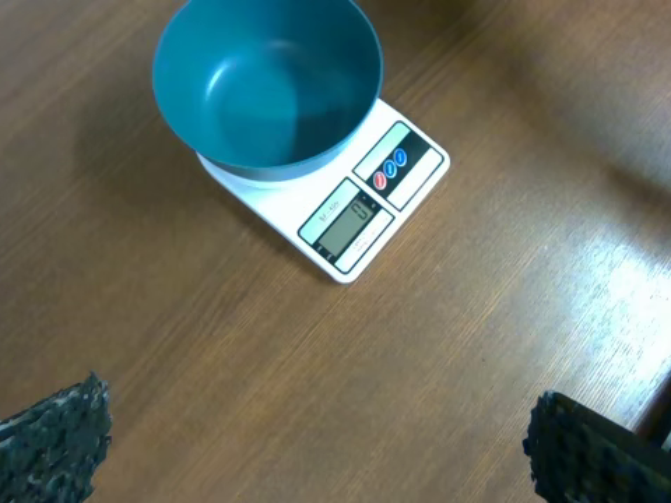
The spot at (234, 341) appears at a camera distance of thirty-eight centimetres.
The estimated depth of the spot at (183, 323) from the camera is thirty-eight centimetres.
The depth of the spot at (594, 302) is forty centimetres.
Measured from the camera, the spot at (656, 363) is thirty-eight centimetres away.
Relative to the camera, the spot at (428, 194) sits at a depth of forty-two centimetres.
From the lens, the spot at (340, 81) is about forty centimetres away.
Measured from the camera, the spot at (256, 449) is thirty-six centimetres away.
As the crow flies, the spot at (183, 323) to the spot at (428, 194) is twenty-four centimetres.
